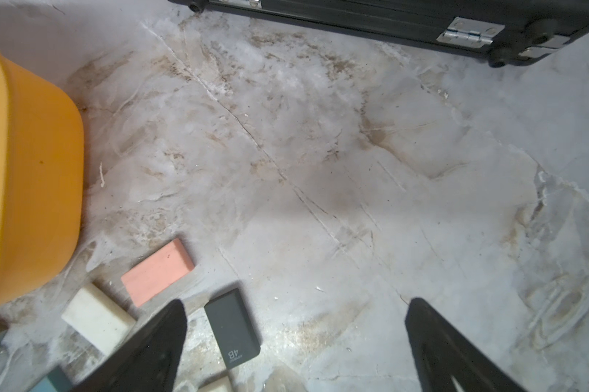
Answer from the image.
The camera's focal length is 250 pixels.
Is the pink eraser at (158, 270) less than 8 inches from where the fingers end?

Yes

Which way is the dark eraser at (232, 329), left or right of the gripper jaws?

Left

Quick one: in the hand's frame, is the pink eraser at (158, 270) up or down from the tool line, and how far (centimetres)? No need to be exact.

Down by 5 centimetres

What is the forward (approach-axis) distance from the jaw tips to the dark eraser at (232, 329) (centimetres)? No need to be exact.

5 centimetres

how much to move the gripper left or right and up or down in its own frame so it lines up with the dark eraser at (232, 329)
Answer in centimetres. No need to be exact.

Left by 5 centimetres, then down by 8 centimetres

